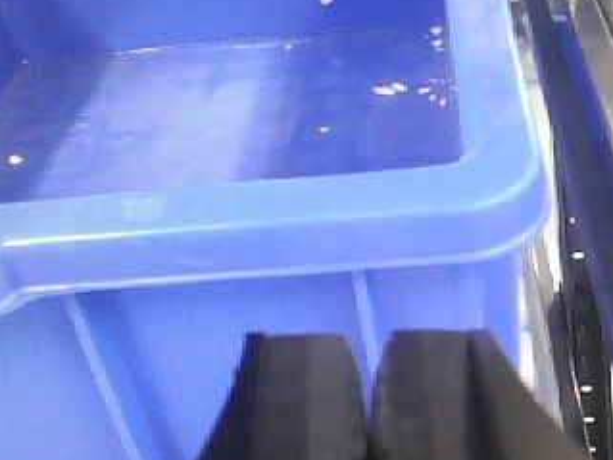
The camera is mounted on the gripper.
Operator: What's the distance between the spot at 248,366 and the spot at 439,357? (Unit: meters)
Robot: I get 0.020 m.
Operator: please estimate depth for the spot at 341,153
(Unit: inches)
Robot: It's roughly 20.8 in from the lens.
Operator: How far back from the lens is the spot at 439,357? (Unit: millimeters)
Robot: It's roughly 103 mm from the lens.
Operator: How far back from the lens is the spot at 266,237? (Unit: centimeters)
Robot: Looks like 20.0 cm.
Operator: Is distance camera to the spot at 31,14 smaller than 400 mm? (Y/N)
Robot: N.
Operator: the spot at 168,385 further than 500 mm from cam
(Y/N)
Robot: N.
